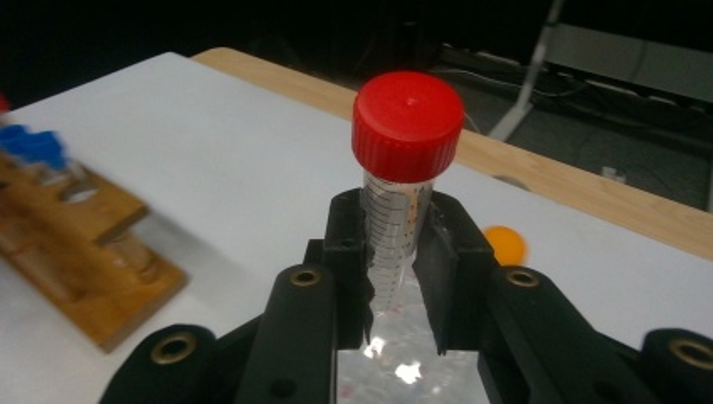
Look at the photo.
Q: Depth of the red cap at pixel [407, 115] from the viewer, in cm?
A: I'd estimate 5.7 centimetres.
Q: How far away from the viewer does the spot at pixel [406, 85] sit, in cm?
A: About 6.1 centimetres from the camera.
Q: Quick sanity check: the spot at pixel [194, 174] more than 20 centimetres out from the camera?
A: yes
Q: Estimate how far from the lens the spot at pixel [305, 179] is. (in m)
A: Looks like 0.368 metres.
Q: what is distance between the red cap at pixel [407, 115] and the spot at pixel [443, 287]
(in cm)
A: My estimate is 3.9 centimetres.
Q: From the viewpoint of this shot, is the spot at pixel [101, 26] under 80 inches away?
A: yes
